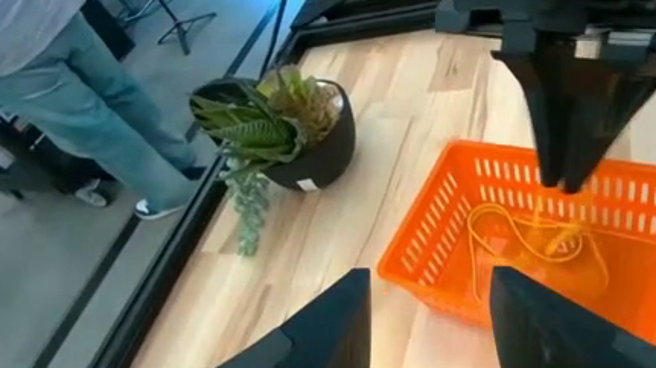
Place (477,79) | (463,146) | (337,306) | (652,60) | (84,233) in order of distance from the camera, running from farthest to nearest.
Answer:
(84,233), (477,79), (463,146), (652,60), (337,306)

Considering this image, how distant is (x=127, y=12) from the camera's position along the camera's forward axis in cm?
362.8

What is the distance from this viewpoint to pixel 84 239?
2.15 metres

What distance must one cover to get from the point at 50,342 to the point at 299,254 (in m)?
1.76

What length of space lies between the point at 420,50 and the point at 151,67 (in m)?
2.82

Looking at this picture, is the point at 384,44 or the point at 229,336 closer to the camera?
the point at 229,336

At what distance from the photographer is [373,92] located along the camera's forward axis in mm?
511

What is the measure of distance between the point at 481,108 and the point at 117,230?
6.396 feet

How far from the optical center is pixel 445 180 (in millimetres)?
329

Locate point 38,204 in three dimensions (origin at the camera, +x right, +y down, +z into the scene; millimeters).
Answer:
(-1362, 101, 2516)

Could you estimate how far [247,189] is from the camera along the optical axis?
45.1 centimetres

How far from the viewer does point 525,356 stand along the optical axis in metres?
0.08

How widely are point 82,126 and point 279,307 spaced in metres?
1.39

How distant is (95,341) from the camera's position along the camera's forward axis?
1.72 meters

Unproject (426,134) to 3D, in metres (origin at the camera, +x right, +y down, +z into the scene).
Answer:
(0.089, -0.044, 0.435)

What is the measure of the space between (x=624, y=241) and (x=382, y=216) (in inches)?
6.98

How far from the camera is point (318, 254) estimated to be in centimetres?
39.8

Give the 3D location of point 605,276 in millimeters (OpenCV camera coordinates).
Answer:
(168, 56, 279)

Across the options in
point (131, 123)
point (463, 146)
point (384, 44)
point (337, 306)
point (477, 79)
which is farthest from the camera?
point (131, 123)

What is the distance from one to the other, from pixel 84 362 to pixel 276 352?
6.131 feet

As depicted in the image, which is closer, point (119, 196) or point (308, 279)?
point (308, 279)

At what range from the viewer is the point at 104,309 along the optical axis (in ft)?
5.91

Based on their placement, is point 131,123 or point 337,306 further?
point 131,123
